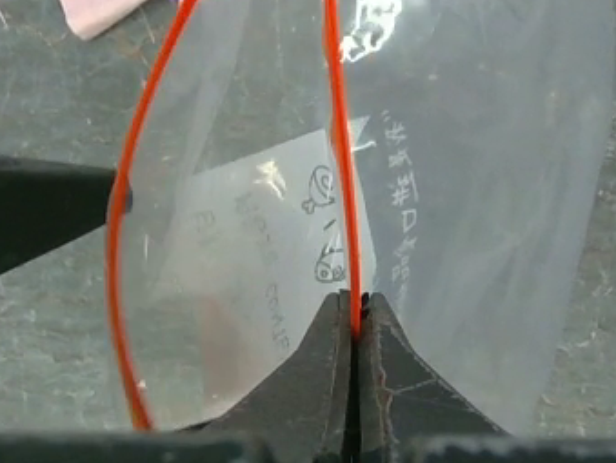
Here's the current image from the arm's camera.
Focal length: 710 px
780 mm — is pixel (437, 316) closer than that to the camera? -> yes
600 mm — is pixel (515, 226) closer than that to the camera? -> yes
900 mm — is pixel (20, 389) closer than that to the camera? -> yes
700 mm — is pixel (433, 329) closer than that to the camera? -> yes
